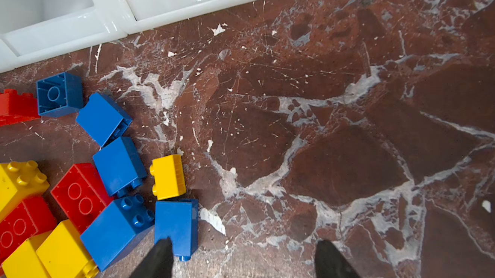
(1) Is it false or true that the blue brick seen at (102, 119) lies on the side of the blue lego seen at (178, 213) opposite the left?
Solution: false
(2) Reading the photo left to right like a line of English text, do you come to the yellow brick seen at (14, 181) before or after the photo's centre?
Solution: before
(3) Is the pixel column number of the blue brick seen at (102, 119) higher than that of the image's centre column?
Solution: no
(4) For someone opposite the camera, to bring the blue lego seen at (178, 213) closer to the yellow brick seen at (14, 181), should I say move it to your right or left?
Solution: right
